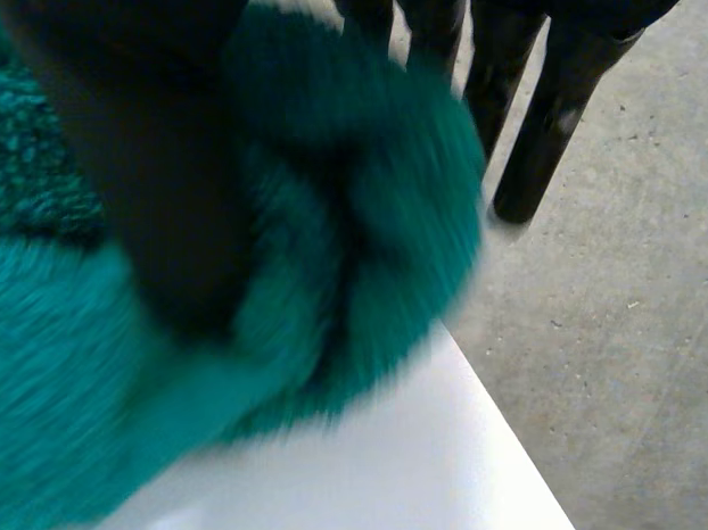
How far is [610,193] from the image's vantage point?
548mm

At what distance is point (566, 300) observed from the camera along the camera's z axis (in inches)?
23.51

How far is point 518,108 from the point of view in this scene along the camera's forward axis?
497 mm

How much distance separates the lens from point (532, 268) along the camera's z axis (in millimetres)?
575

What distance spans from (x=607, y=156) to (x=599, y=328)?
0.238 m

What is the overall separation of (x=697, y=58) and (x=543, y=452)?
1.855 feet

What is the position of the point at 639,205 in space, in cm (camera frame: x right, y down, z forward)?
(35.9, -7.5, 55.8)

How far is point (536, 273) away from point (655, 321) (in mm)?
205

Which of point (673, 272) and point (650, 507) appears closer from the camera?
point (673, 272)

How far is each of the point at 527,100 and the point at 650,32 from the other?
151mm

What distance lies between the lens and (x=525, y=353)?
0.621 meters

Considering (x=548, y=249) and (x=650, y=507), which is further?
(x=650, y=507)

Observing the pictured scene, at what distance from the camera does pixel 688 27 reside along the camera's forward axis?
487 mm

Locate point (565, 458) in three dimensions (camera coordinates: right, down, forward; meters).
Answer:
(0.332, 0.305, 0.701)

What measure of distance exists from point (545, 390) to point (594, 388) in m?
0.077

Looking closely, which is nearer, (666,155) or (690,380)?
(666,155)

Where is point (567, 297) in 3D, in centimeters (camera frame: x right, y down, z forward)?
(28.5, 4.3, 59.6)

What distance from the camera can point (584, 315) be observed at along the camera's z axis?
0.609 meters

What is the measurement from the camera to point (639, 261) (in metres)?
0.587

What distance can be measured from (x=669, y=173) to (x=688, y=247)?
0.112 m

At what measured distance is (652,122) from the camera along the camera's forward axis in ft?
1.709
